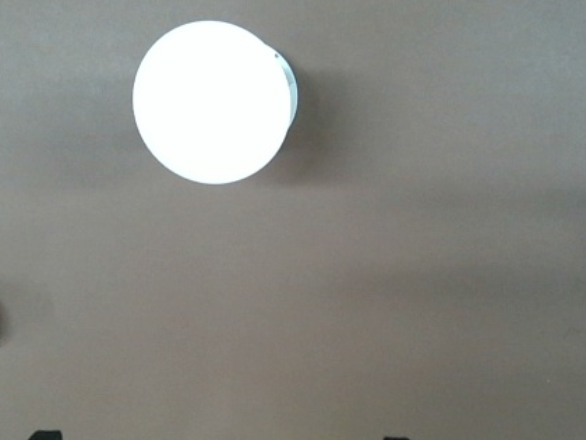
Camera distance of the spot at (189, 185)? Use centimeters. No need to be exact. Estimated at 63 centimeters.
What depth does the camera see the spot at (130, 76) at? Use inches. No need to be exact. The depth is 24 inches.
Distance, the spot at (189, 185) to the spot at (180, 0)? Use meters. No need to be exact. My estimate is 0.20 meters.
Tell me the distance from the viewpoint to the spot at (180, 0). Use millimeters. Estimated at 596 millimeters.
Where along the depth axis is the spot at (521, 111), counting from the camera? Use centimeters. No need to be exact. 62 centimeters.
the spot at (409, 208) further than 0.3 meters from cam Yes.
